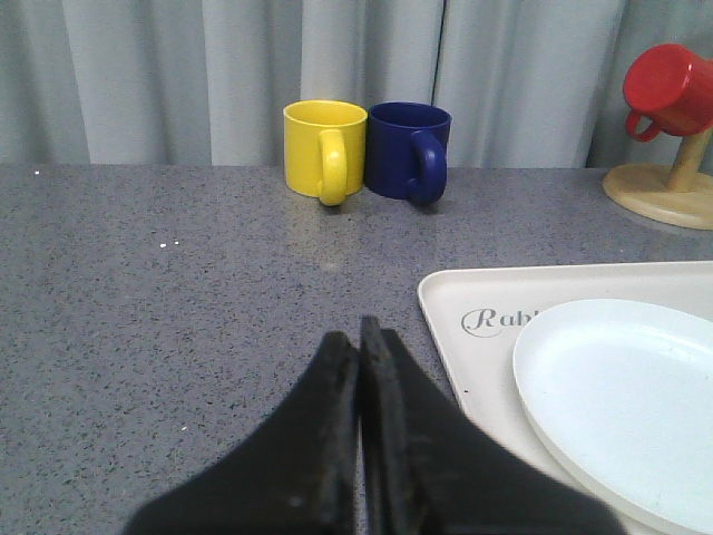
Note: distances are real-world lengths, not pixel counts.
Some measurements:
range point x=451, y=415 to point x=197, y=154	24.6 inches.
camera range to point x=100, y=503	10.7 inches.
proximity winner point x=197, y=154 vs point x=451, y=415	Point x=451, y=415.
